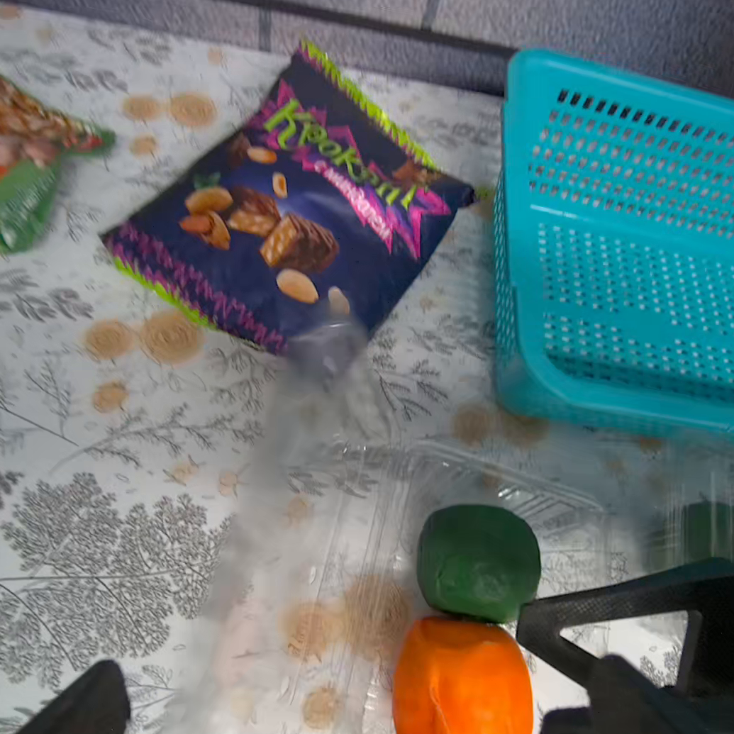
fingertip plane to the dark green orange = 0.128 m
